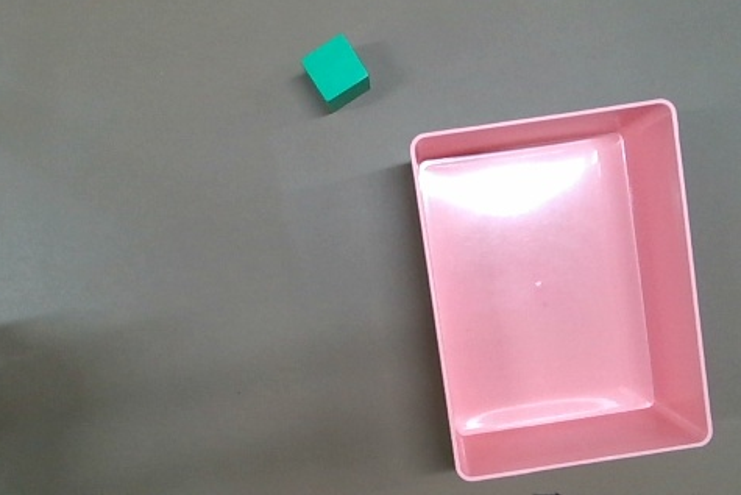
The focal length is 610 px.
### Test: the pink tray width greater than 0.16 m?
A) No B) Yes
B)

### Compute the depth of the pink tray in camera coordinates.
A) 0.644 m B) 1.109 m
A)

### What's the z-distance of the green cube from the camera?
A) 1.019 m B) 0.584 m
B)

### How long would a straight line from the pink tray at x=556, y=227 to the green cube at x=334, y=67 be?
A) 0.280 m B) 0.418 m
A)

